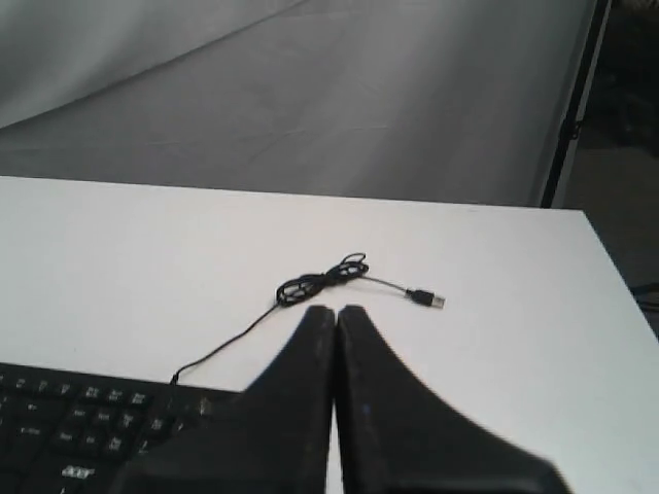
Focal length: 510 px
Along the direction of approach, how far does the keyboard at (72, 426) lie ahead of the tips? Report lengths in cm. Looks like 21.1 cm.
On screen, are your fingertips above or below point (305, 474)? In the frame, the fingertips are above point (305, 474).
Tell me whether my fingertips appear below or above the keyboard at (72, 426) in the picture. In the picture, the fingertips are above the keyboard at (72, 426).
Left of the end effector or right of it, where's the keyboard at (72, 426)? Left, as far as I can tell.
